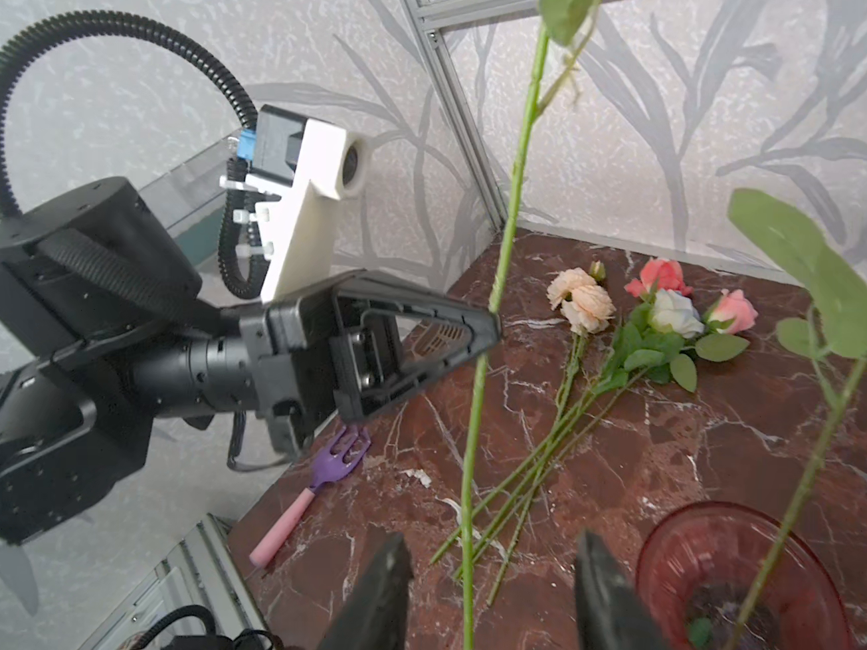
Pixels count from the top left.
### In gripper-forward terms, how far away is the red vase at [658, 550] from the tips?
11.3 cm

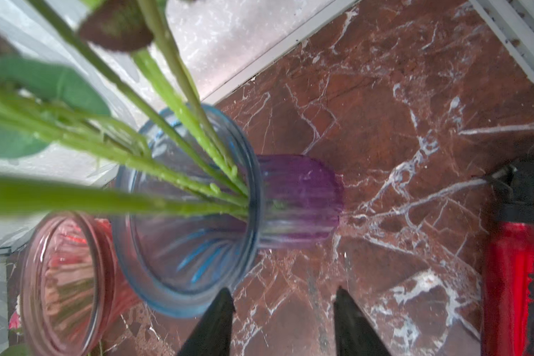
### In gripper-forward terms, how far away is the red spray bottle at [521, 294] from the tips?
6.4 cm

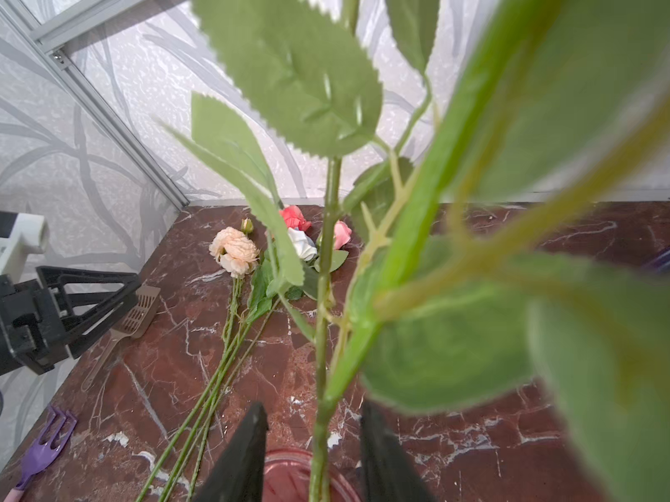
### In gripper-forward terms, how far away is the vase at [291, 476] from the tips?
2.6 cm

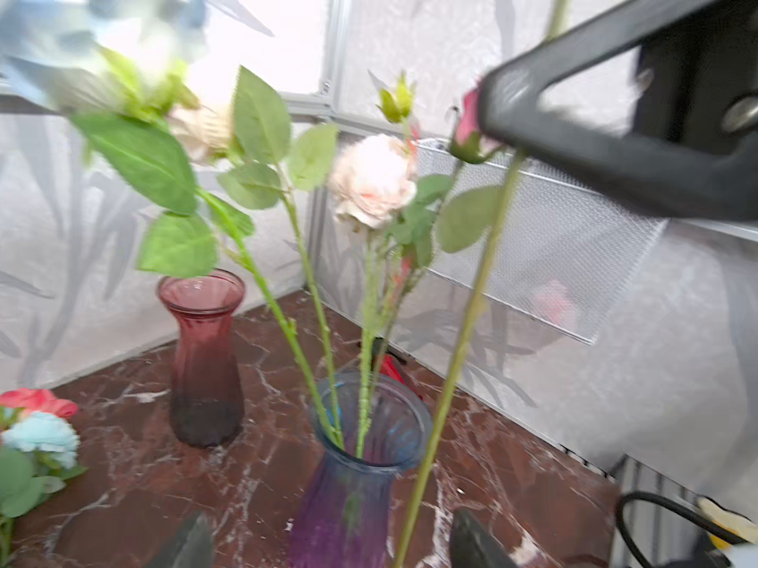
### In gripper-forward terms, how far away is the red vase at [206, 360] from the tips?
32.2 cm

